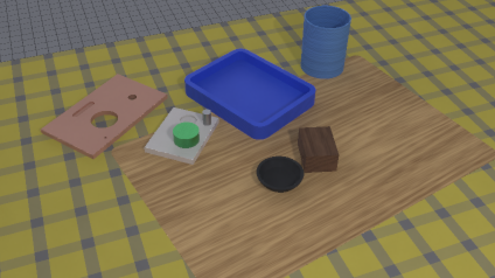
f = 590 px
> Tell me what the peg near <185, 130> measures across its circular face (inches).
1.5 inches
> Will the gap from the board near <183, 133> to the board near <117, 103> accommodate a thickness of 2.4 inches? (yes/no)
No
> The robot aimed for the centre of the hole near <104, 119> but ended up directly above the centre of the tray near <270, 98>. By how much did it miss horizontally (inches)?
9.3 inches
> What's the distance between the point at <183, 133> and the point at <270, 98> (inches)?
6.8 inches
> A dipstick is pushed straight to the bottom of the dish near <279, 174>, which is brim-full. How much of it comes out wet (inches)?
0.4 inches
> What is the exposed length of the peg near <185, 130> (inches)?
0.7 inches
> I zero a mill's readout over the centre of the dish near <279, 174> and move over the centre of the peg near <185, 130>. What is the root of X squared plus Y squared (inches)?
6.0 inches
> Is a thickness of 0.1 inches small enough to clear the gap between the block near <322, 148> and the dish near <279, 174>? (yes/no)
Yes
